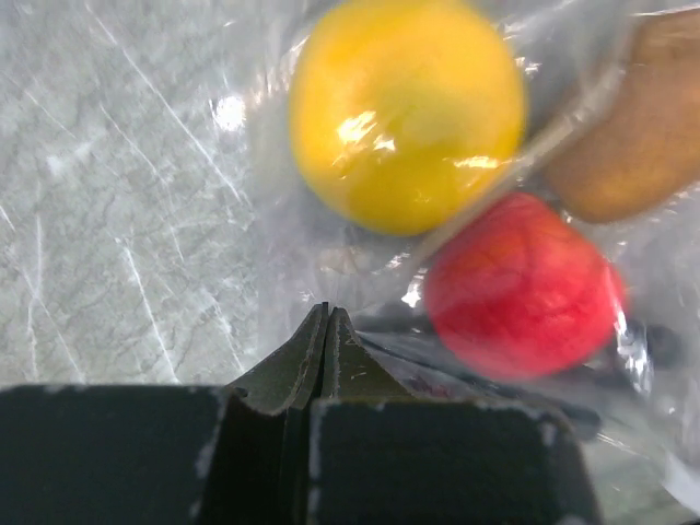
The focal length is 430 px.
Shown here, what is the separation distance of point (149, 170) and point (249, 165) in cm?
4.3

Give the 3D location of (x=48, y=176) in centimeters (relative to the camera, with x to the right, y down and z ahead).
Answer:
(-13.0, -3.8, 18.3)

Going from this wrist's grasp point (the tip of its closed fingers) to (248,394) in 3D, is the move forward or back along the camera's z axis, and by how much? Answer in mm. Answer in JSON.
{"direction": "back", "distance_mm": 74}

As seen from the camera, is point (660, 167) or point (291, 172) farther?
point (291, 172)

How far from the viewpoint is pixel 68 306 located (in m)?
0.210

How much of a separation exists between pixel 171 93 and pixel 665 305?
0.237 m

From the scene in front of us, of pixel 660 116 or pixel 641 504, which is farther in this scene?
pixel 641 504

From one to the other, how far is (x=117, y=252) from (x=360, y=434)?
0.198 metres

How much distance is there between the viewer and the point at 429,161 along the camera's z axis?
0.391ft

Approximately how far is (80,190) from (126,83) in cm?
5.2

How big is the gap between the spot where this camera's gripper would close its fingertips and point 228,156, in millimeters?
82

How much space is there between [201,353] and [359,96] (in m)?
0.158

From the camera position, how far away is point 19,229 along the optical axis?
0.635 ft

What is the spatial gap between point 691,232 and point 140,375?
27.4cm

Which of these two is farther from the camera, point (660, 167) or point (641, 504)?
point (641, 504)

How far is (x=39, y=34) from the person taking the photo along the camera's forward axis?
161 millimetres

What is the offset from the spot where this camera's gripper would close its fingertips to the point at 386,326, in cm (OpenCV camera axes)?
(2.3, 0.9, 3.9)

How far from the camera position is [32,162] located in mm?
181

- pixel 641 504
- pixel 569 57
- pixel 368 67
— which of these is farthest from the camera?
pixel 641 504

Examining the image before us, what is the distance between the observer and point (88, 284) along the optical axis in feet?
0.670

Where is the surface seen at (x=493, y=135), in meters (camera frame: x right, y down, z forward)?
(0.040, -0.036, 0.118)

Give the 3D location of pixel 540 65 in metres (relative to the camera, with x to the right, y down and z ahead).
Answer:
(0.066, -0.069, 0.146)

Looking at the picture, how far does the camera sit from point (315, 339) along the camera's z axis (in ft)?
0.361

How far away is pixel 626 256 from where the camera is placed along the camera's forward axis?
18.9 cm

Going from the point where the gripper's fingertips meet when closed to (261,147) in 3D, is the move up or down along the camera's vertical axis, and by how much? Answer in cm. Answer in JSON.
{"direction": "up", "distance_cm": 6.6}

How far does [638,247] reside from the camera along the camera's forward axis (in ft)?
0.619

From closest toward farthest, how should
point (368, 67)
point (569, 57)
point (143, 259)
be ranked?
point (368, 67) → point (569, 57) → point (143, 259)
